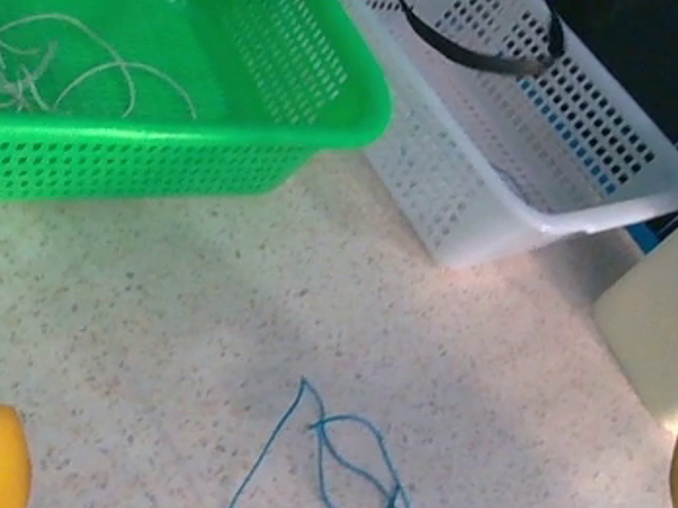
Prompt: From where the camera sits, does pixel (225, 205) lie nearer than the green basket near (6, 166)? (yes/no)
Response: no

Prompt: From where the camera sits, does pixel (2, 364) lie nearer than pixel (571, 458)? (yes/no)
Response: yes

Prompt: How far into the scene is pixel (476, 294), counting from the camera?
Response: around 555 mm

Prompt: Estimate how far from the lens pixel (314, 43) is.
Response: around 510 mm

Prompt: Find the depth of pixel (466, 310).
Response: around 540 mm

